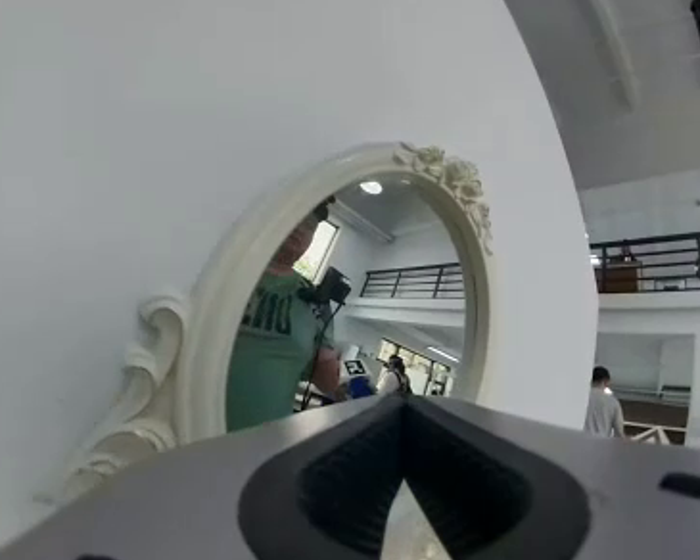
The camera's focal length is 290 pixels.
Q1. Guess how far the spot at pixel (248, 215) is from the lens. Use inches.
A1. About 13 in.

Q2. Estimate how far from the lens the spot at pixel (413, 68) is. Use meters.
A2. About 0.49 m.

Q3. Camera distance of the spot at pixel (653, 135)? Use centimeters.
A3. About 277 cm.

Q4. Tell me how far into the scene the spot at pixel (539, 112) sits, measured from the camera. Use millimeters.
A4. About 959 mm.

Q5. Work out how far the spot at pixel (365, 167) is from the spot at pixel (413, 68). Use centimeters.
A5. About 31 cm.

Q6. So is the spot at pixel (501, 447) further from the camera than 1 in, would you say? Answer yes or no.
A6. Yes.

